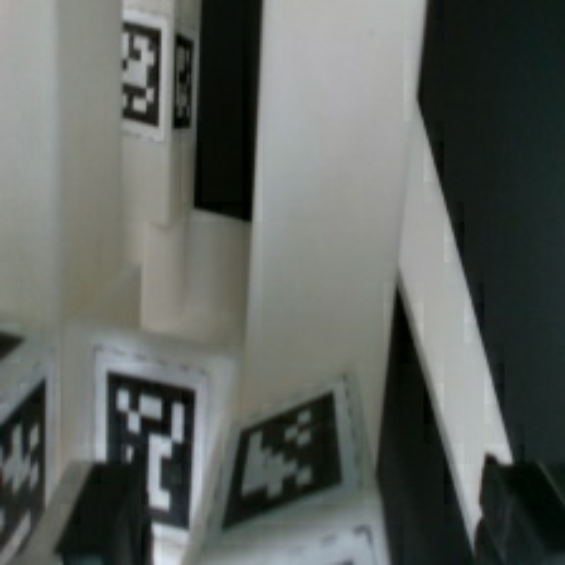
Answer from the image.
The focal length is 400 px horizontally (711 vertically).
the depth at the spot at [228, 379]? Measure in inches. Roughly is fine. 3
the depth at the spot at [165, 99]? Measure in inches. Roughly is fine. 6
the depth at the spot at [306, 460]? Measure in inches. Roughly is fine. 3
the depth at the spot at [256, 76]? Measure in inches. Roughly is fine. 7
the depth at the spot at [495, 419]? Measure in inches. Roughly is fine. 6
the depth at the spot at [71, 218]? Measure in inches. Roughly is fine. 4
